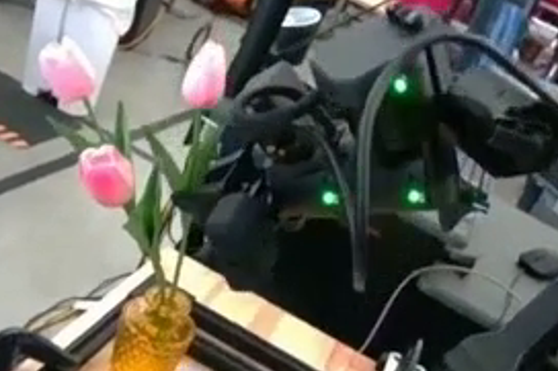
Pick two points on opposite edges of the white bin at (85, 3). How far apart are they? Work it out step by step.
Actual span ≈ 43.1 cm
Opposite edges: (33, 22), (122, 36)
Apparent span = √((122 - 33)² + (36 - 22)²) = 90 px
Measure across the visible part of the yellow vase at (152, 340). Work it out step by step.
Actual span ≈ 6.6 cm
Opposite edges: (118, 334), (186, 347)
Apparent span = √((186 - 118)² + (347 - 334)²) = 69 px
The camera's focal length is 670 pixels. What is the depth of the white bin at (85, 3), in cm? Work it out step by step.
Distance from the camera = focal length · actual span / apparent span = 670 · 43.1 / 90 = 320.9 cm
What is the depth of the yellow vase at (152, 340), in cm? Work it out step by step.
Distance from the camera = focal length · actual span / apparent span = 670 · 6.6 / 69 = 64.1 cm
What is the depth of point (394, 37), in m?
0.40
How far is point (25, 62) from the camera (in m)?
3.54
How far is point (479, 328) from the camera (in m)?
0.95
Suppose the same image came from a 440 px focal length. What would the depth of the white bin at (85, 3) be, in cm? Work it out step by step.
Distance from the camera = focal length · actual span / apparent span = 440 · 43.1 / 90 = 210.7 cm
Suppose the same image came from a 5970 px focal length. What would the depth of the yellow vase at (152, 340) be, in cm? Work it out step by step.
Distance from the camera = focal length · actual span / apparent span = 5970 · 6.6 / 69 = 571.0 cm
